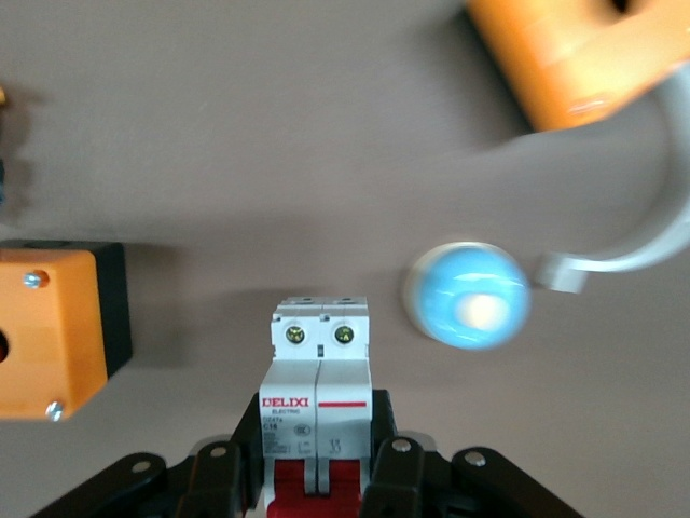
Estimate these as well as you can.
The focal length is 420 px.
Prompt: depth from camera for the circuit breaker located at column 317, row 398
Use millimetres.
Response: 133

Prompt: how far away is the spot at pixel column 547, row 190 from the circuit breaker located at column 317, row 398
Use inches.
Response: 7.5

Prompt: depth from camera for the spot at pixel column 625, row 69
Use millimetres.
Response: 173

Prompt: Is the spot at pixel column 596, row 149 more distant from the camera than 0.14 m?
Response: Yes

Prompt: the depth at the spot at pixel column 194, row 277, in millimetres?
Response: 252

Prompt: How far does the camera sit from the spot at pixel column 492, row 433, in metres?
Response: 0.279

